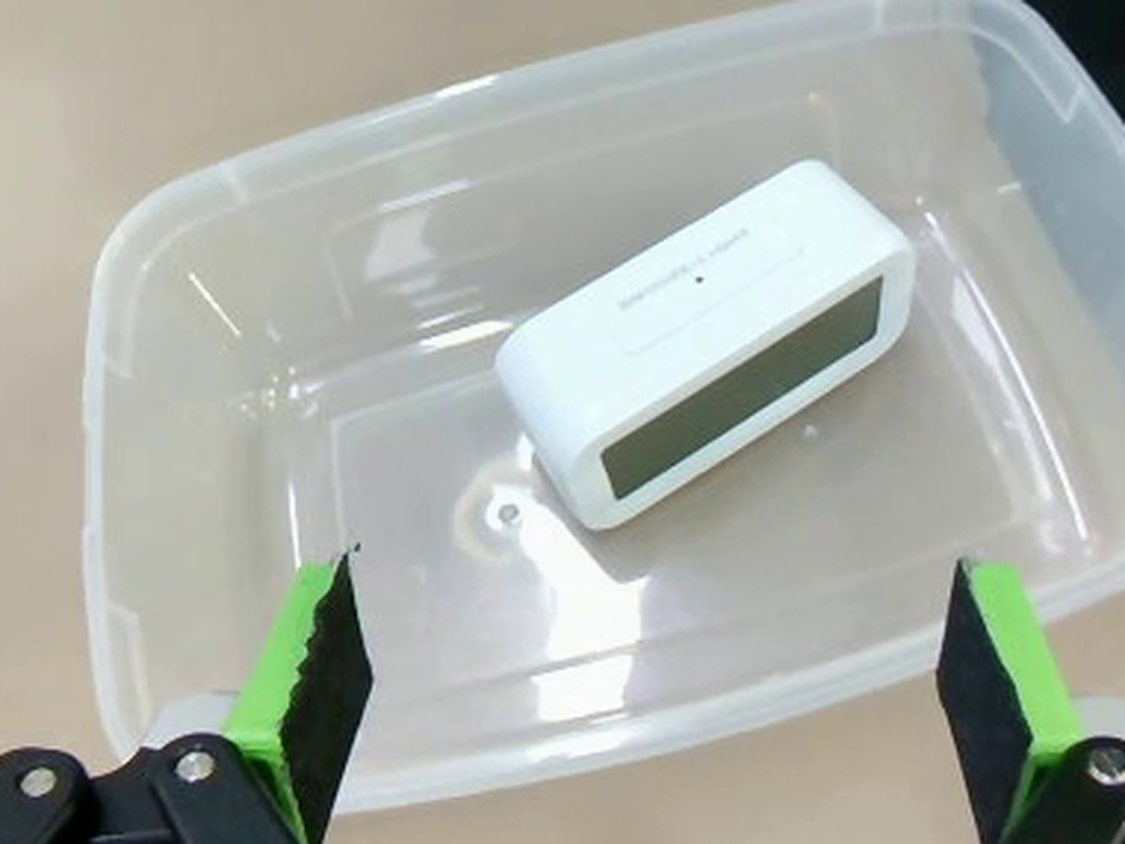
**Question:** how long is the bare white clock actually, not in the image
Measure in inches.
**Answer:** 5.2 inches.

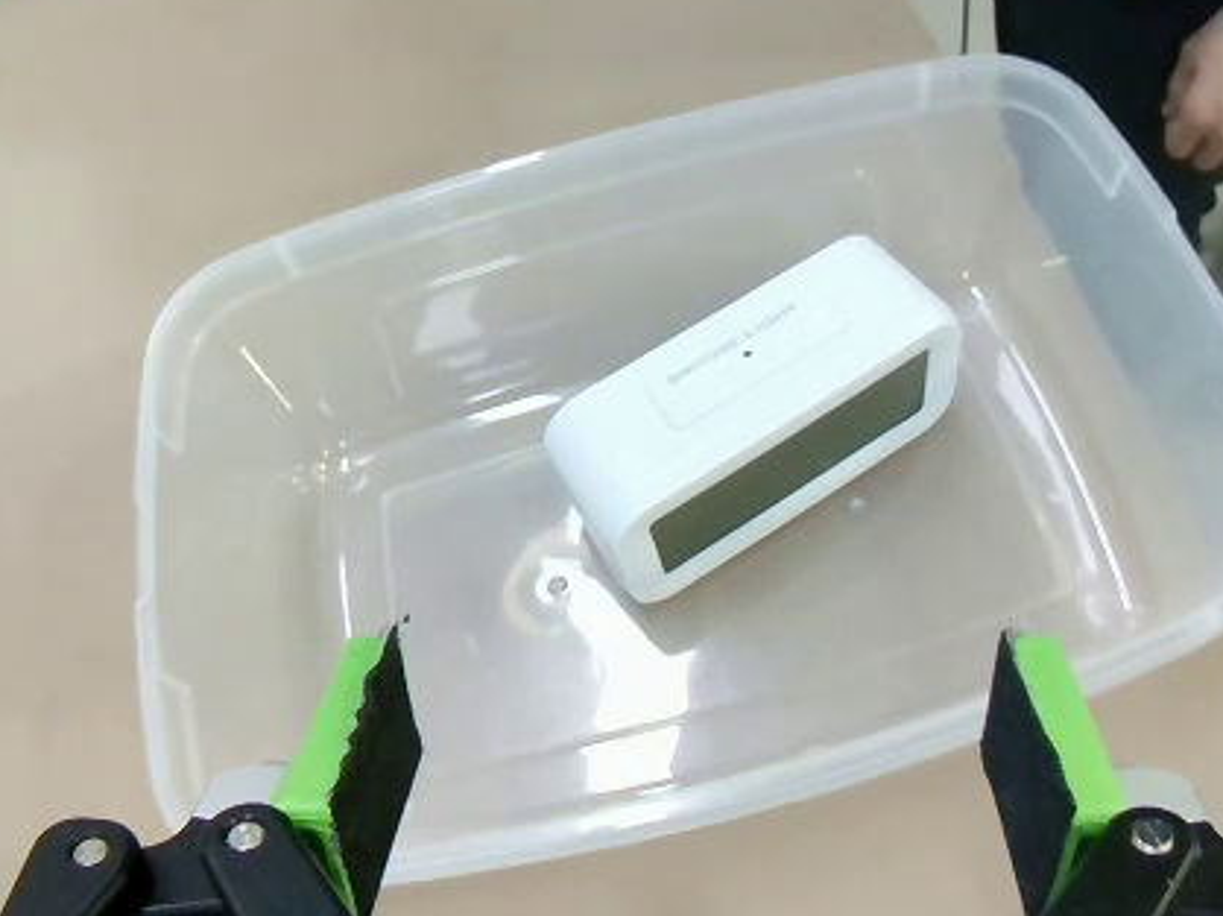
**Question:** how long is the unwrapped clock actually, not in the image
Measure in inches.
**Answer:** 5.2 inches.

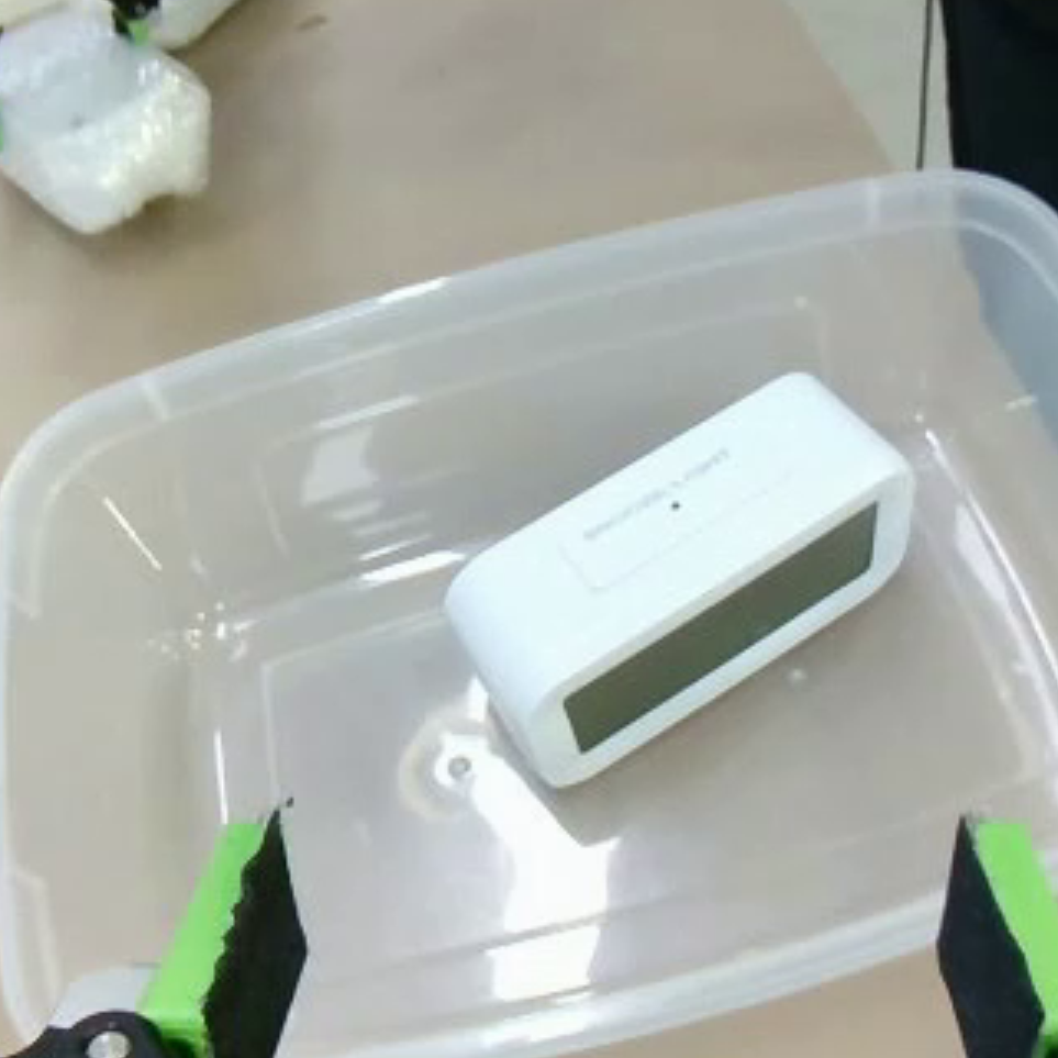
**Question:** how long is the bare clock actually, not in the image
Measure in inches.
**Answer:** 5.2 inches.

